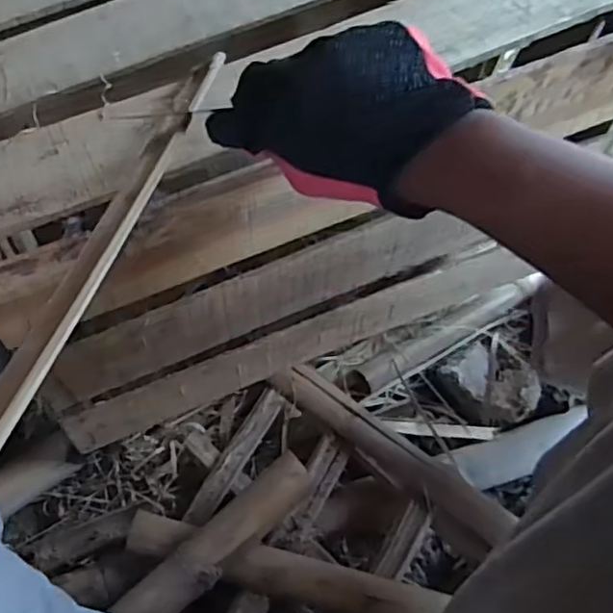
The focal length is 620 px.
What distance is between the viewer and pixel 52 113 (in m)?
0.461

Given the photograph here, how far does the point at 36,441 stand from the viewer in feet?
2.313

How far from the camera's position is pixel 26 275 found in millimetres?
395

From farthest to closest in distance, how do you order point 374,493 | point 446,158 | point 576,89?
point 374,493
point 576,89
point 446,158

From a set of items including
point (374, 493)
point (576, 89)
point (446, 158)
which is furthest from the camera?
point (374, 493)

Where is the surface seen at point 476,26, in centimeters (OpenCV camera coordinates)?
(11.8, -20.7, 51.5)

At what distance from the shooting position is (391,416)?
2.623ft

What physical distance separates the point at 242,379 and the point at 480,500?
269 mm

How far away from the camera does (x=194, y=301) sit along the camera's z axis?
0.530 meters

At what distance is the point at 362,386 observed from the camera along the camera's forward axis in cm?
78.6

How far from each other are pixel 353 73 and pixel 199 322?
0.913ft

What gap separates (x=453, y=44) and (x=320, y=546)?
18.77 inches

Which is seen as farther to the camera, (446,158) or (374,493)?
(374,493)

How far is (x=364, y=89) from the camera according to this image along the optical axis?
1.145 feet

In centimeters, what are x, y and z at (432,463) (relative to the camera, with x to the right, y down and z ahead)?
(12.1, 16.5, 68.5)

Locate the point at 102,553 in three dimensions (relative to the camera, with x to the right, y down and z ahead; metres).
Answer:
(-0.224, 0.271, 0.634)

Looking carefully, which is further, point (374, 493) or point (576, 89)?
point (374, 493)

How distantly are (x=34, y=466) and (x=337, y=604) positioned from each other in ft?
1.230

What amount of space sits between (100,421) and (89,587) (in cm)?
17.9

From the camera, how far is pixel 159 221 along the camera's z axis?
428mm

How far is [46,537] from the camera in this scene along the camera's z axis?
652 millimetres

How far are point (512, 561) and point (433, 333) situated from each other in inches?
16.65
